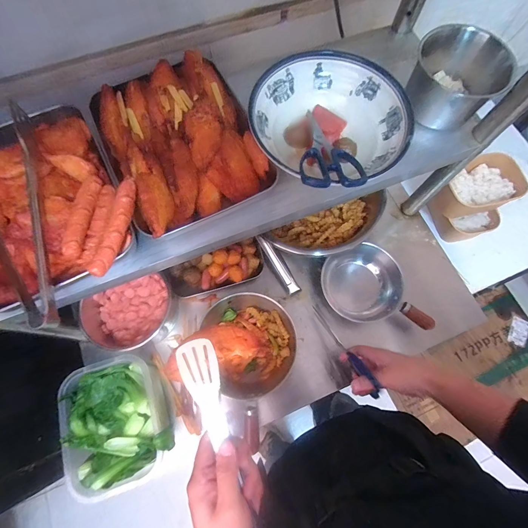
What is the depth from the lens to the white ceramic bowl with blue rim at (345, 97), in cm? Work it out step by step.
Edges: (247, 114), (413, 115)
Real span across the line of sight ≈ 22.9 cm
Span in the image = √((413 - 247)² + (115 - 114)²) = 166 px
Focal length ≈ 300 px
Depth = focal length × real span / span in the image = 300 × 22.9 / 166 = 41.4 cm
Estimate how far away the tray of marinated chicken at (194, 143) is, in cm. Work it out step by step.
Edges: (160, 59), (226, 209)
Real span across the line of sight ≈ 22.3 cm
Span in the image = √((226 - 160)² + (209 - 59)²) = 164 px
Depth = focal length × real span / span in the image = 300 × 22.3 / 164 = 40.8 cm
